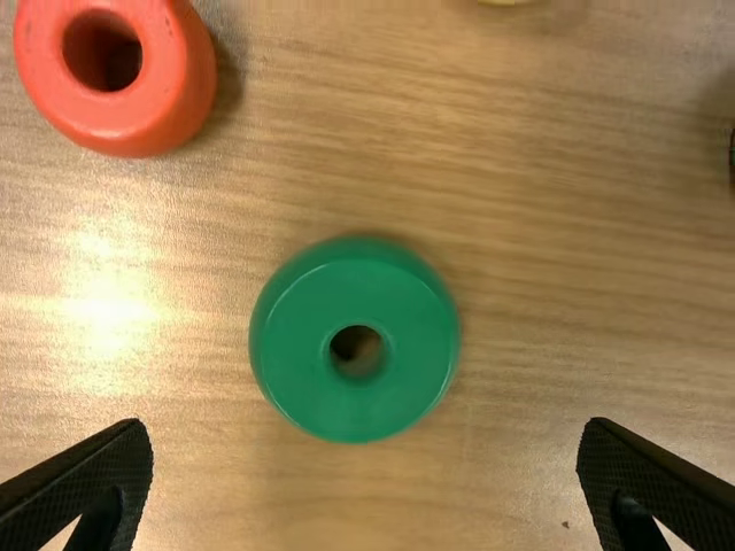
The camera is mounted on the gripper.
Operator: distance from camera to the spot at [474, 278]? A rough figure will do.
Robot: The spot at [474, 278] sits about 13 cm away.
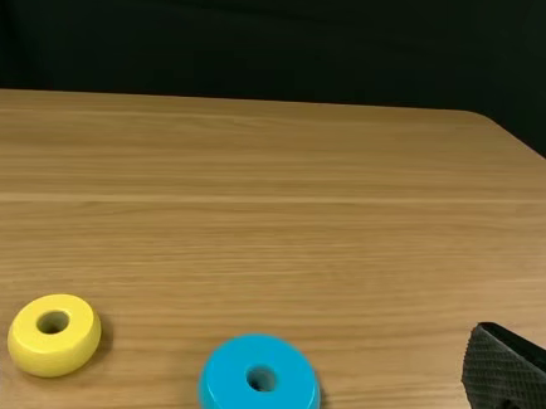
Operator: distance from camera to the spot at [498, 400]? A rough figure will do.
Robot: The spot at [498, 400] sits about 9 cm away.
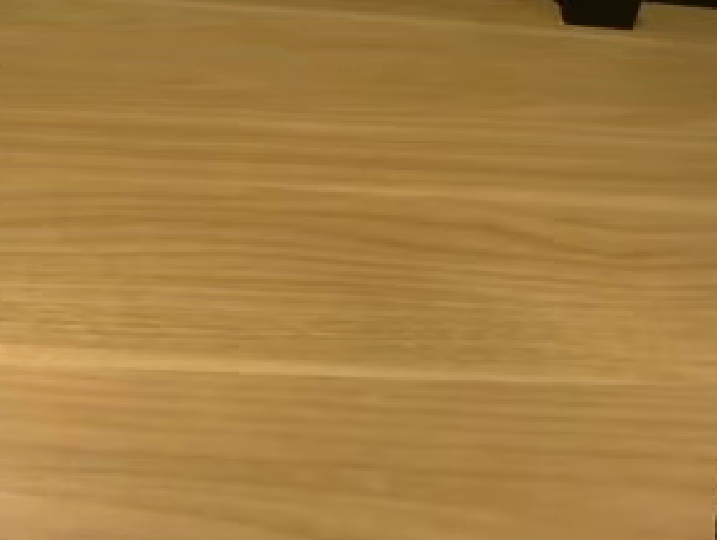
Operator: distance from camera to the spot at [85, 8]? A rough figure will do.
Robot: The spot at [85, 8] sits about 51 cm away.
